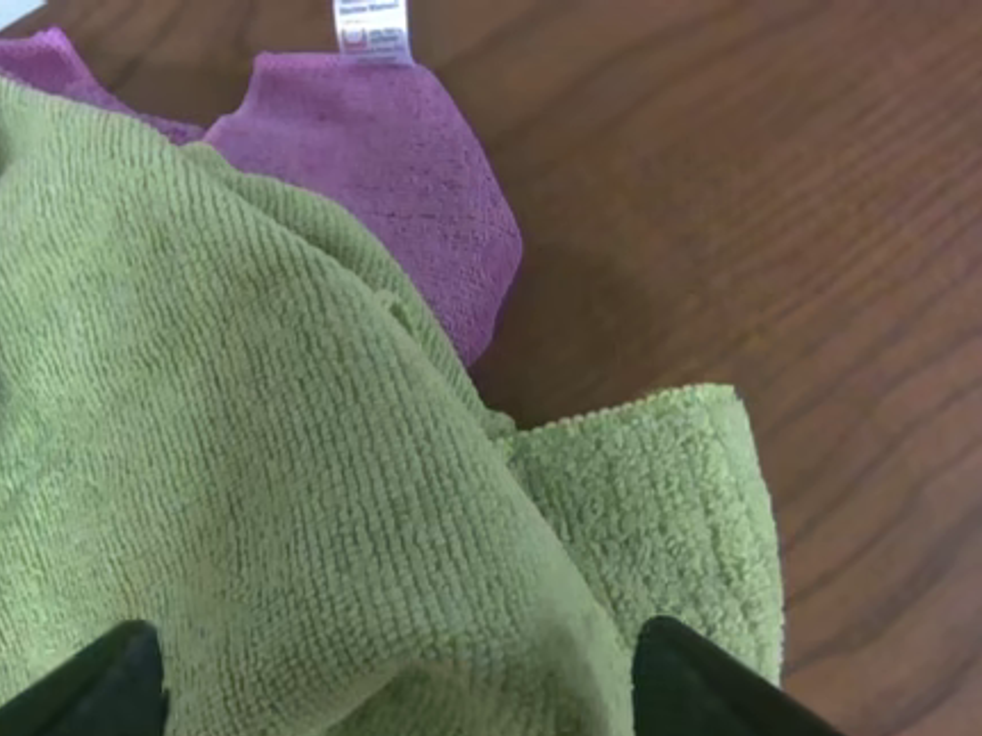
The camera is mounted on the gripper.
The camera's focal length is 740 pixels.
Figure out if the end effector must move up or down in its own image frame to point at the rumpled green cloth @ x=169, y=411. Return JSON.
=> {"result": "up"}
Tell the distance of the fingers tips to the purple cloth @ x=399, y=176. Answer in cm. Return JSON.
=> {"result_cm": 14.8}
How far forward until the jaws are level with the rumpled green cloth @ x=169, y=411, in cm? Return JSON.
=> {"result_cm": 4.3}
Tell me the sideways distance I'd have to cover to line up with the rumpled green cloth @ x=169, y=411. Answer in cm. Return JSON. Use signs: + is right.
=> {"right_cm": -3.7}
